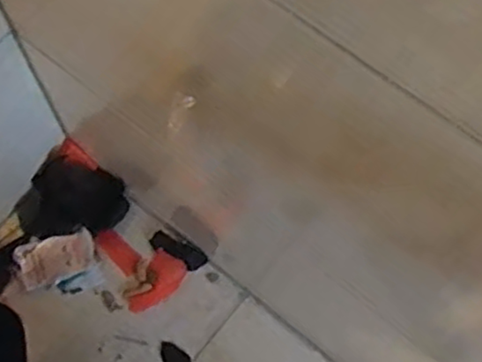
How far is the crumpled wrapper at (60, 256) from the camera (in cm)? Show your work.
Edge pixels: (15, 271), (97, 254)
Actual size: about 10.2 cm
Size in the image = sqrt((97 - 15)^2 + (271 - 254)^2) = 84 px
Focal length: about 670 px
Depth = focal length * actual size / size in the image = 670 * 10.2 / 84 = 81.4 cm
